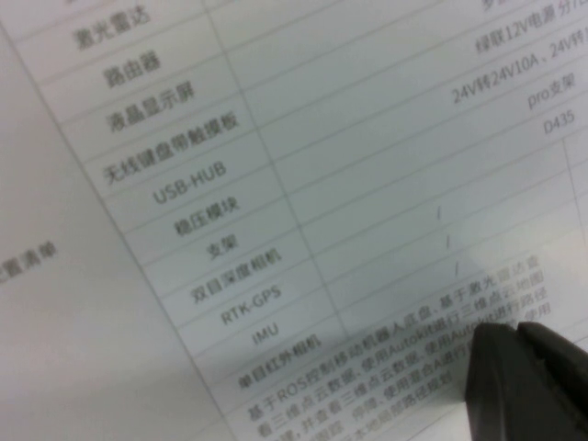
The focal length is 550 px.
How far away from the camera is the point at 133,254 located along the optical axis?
0.092 meters

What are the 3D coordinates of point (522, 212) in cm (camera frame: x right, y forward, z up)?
(4.6, 11.0, 0.3)

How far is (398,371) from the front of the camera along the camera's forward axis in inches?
4.37

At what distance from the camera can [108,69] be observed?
86 millimetres

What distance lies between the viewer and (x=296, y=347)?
0.104 metres

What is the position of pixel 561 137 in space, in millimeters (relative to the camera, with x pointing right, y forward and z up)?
(53, 109, 18)

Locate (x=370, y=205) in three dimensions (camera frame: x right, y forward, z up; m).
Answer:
(0.015, 0.101, 0.004)

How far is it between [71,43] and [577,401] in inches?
3.70

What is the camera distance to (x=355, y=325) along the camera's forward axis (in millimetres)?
106

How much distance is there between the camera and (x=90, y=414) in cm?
9.7

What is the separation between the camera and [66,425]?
96 millimetres

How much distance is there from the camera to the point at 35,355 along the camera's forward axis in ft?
0.302

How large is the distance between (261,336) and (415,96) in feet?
0.169

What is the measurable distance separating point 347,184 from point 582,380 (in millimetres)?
49

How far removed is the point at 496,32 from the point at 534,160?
26 mm

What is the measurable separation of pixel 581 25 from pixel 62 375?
11.3cm

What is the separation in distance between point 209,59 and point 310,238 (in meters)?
0.035

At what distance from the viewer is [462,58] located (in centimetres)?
10.0

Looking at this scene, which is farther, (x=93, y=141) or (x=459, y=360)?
(x=459, y=360)
